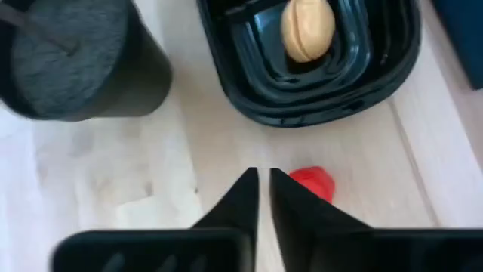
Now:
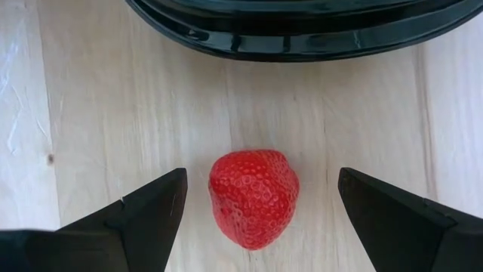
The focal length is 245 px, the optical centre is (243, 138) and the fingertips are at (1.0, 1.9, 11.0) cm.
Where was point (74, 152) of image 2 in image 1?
[208, 185]
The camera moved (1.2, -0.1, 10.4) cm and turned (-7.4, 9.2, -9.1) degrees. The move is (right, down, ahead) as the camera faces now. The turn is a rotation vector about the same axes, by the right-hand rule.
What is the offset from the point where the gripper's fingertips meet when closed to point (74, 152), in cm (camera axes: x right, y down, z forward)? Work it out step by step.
In image 1: (208, 185)
Lens distortion: small
Without the rotation = (208, 185) rotated by (7.4, -9.2, 9.1) degrees = (163, 145)
Disparity in x = 163 - 74 = 89 px
Pixels from centre = 163 - 243 = -80 px
Depth = (focal length * move right - pixels from centre * move ahead) / disparity = (245 * 1.2 - (-80) * 10.4) / 89 = (294 - (-832)) / 89 = 1126 / 89 = 12.7 cm
Right of the camera = (x - centre x) * depth / focal length = (74 - 243) * 12.7 / 245 = -8.8 cm
Down from the camera = (y - centre y) * depth / focal length = (152 - 138) * 12.7 / 245 = 0.7 cm
From the fingertips = (right, down, depth) - fingertips = (-8.8, 0.7, 12.7) - (1.0, 1.9, 11.0) = (-9.8, -1.2, 1.7) cm
Between the fingers? no
